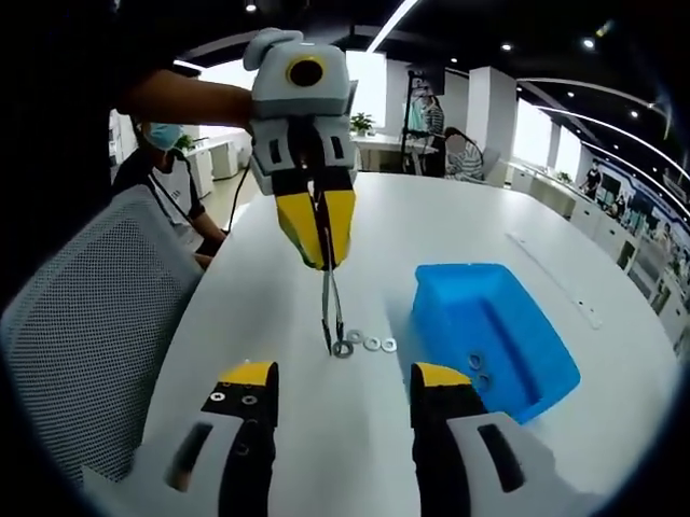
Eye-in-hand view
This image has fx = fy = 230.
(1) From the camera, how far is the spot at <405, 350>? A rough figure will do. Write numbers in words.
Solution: nineteen centimetres
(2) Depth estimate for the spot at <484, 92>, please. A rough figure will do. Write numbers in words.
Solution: two hundred fifty-nine centimetres
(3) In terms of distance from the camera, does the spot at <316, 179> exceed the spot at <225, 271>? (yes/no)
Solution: no
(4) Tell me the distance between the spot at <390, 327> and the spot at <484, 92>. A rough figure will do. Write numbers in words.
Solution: four hundred fifty-seven centimetres
